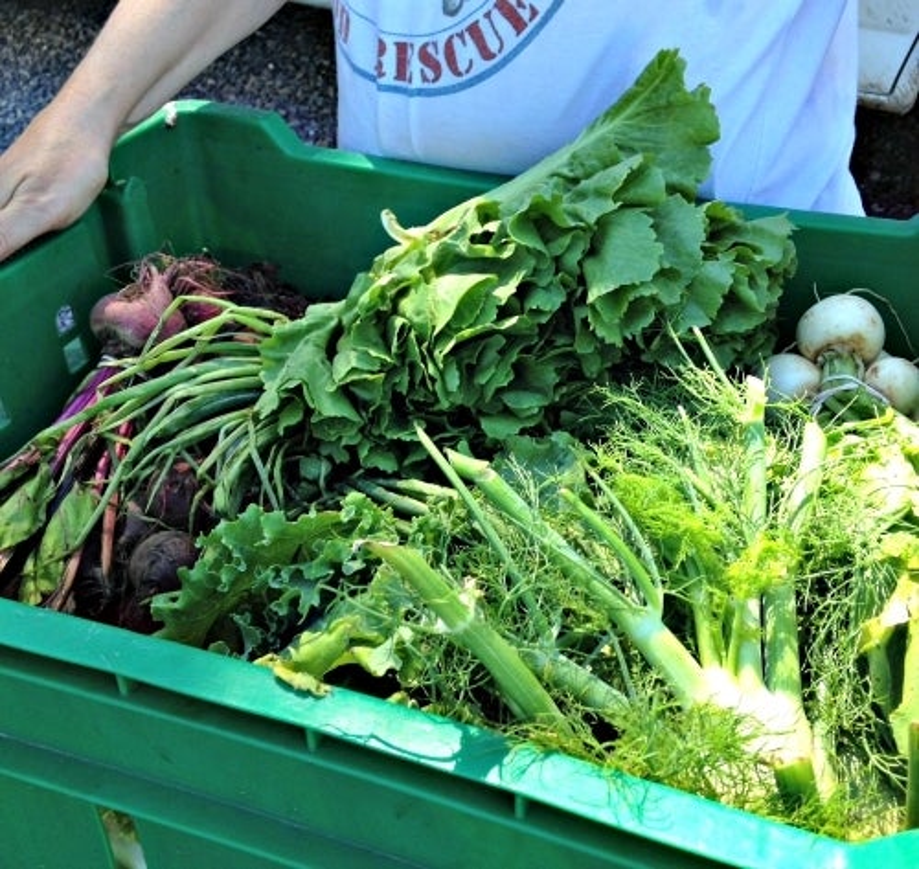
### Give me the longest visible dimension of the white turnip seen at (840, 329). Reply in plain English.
The longest side of the white turnip seen at (840, 329) is approximately 0.06 meters.

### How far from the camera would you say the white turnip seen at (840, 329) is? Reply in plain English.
The distance from the camera to the white turnip seen at (840, 329) is 1.26 meters.

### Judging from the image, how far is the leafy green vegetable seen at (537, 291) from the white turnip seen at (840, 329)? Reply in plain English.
The distance of the leafy green vegetable seen at (537, 291) from the white turnip seen at (840, 329) is about 0.22 meters.

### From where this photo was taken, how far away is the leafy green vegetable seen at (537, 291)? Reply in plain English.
From the lens, the leafy green vegetable seen at (537, 291) is about 1.15 meters away.

